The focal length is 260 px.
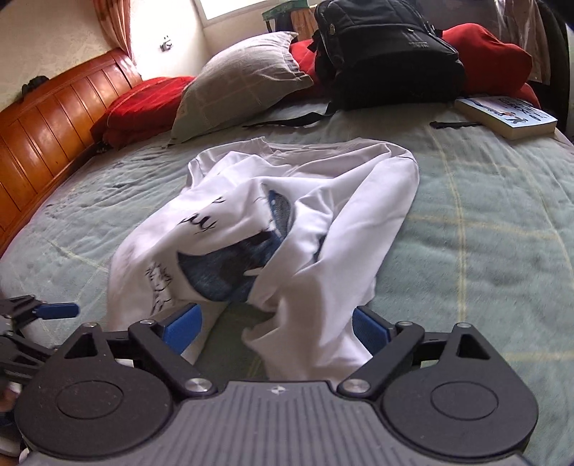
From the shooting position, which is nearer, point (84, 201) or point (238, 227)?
point (238, 227)

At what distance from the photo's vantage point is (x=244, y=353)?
0.689 ft

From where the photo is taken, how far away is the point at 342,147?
0.400 meters

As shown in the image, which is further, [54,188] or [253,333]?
[54,188]

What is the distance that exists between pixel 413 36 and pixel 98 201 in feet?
2.774

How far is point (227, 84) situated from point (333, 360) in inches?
28.31

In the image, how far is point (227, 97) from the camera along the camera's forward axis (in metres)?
0.629

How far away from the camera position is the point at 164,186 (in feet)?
1.656

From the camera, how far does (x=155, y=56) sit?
1536 mm

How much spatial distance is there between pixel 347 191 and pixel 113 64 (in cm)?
177.1

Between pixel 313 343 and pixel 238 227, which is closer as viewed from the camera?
pixel 313 343

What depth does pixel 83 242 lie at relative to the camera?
439 mm

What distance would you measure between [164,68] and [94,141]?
1.068m

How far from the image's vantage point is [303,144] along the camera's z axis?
1.521ft

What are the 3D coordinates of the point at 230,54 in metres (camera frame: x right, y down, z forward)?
(-0.160, -0.648, 0.722)

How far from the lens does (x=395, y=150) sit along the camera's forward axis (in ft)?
1.042

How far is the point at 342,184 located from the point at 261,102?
48.4 cm

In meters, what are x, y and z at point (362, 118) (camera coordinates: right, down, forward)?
(0.177, -0.267, 0.491)

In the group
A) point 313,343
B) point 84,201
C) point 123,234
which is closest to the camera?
point 313,343

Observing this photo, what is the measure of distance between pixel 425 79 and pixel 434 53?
0.070 m

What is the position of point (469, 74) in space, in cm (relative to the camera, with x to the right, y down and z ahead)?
(52.1, -46.9, 46.9)

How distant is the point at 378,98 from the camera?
496 millimetres

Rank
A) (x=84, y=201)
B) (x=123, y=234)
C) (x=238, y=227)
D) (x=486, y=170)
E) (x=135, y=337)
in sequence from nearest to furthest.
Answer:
(x=135, y=337) → (x=238, y=227) → (x=486, y=170) → (x=123, y=234) → (x=84, y=201)
